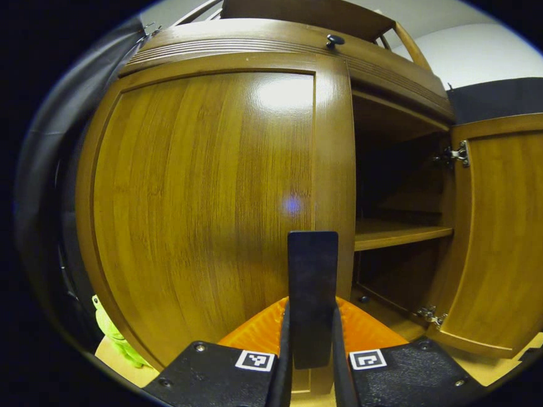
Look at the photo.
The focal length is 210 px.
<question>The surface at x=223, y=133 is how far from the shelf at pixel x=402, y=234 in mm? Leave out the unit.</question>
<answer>280</answer>
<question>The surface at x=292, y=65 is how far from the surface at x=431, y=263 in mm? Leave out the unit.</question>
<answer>454</answer>
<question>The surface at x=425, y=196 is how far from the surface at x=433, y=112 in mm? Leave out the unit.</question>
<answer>198</answer>
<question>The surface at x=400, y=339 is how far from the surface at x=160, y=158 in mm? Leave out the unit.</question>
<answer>225</answer>
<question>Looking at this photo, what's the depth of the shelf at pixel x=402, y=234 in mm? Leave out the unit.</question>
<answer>250</answer>
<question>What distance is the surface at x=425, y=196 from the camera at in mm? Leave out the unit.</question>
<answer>323</answer>
